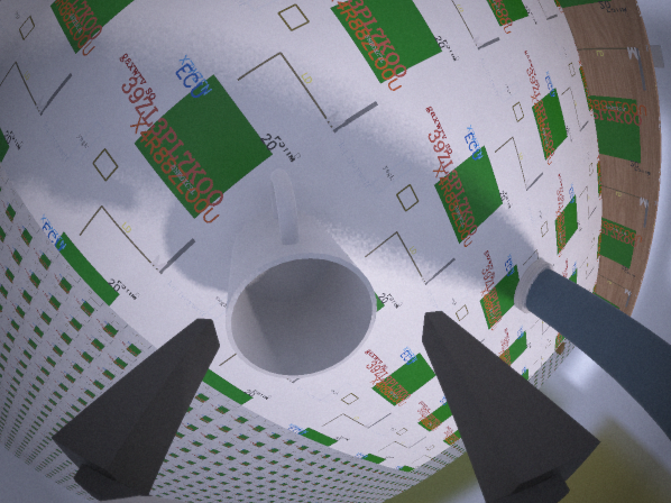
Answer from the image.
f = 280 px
The distance from the camera to the mug at (296,295) is 25 cm.
The image puts the spot at pixel (53,284) at a depth of 83 cm.
From the camera, the spot at pixel (228,347) is more distant than the spot at pixel (367,102) by 5 cm.
In this image, the depth of the spot at pixel (325,382) is roughly 31 cm.
Of the spot at pixel (29,257) and the spot at pixel (496,58), the shallower in depth is the spot at pixel (496,58).
From the look of it, the spot at pixel (189,415) is 132 cm from the camera.
